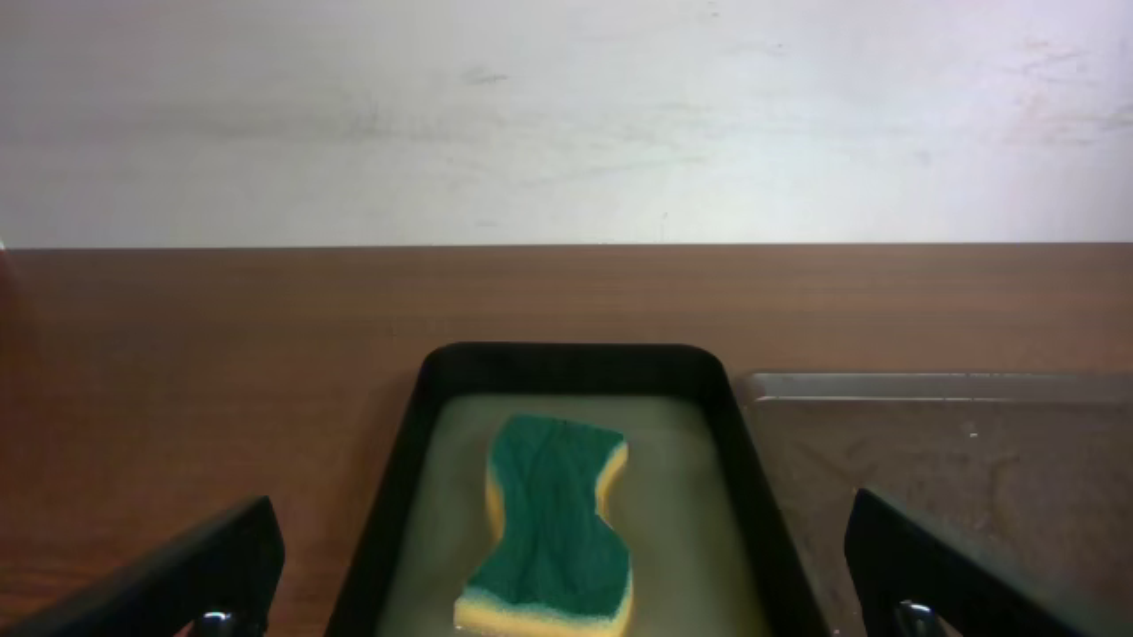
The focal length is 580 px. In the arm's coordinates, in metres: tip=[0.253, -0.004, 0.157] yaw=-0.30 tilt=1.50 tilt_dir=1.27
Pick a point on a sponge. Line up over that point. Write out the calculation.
Sponge: at (549, 590)
Going straight down, the gripper lands: below the image
Offset right in the image: about -0.004 m
Offset up in the image: about 0.083 m
Image right, in the arm's axes = (cos(yaw), sin(yaw)) = (cos(-0.30), sin(-0.30)) = (0.955, -0.296)
Image up, in the arm's axes = (-sin(yaw), cos(yaw)) = (0.296, 0.955)
Move = offset right * image right + offset up * image up = -0.004 * (0.955, -0.296) + 0.083 * (0.296, 0.955) = (0.021, 0.080) m
Target = tip + move = (0.253, -0.004) + (0.021, 0.080) = (0.274, 0.076) m
Length of the move = sqrt(0.021^2 + 0.080^2) = 0.083 m
Lined up before moving (within 0.02 m)? 0.083 >= 0.02, so no
